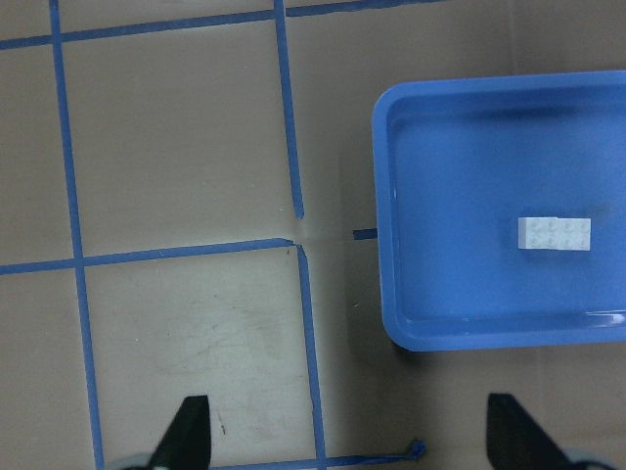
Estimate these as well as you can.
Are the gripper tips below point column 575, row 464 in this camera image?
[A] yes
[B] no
B
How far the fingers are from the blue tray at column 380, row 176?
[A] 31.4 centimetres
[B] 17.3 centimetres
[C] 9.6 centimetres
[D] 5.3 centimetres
A
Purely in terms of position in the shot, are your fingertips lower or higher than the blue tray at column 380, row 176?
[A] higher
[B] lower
B
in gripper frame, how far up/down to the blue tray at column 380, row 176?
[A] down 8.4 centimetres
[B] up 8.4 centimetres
B
